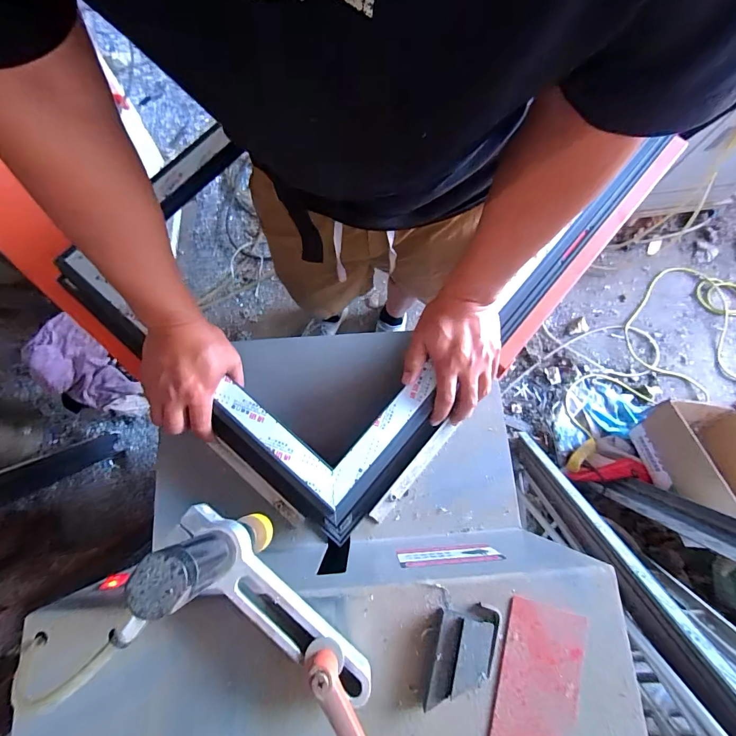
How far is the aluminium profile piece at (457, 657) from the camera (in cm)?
31.5
